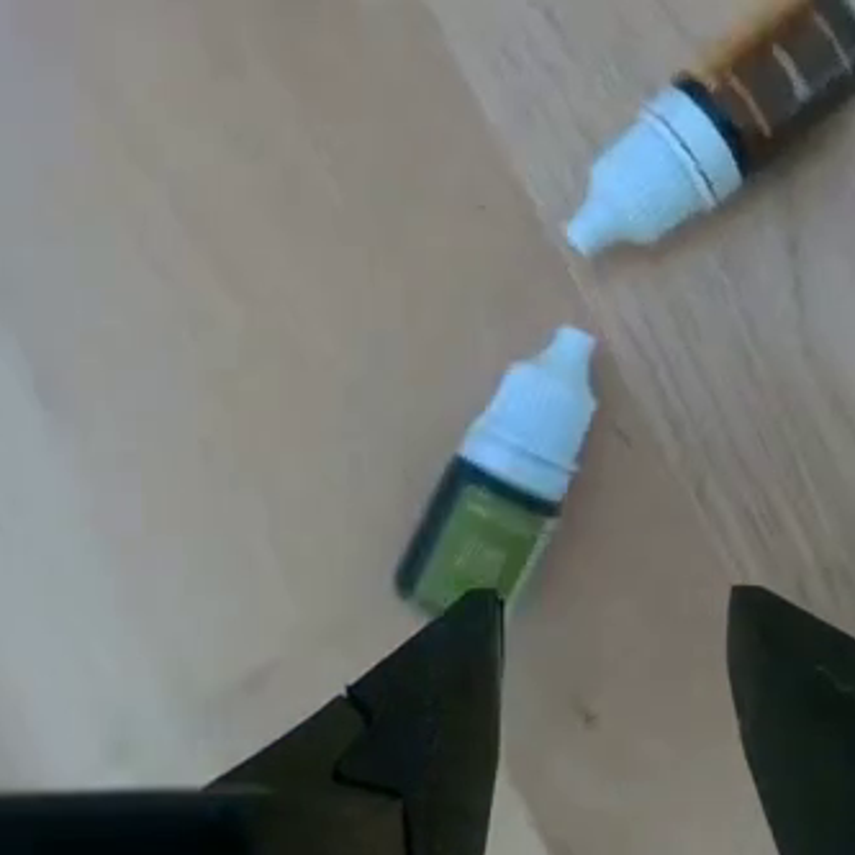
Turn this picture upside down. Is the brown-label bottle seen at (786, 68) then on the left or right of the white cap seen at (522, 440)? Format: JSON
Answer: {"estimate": "left"}
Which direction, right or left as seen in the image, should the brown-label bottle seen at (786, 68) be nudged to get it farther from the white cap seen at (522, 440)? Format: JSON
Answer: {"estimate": "right"}
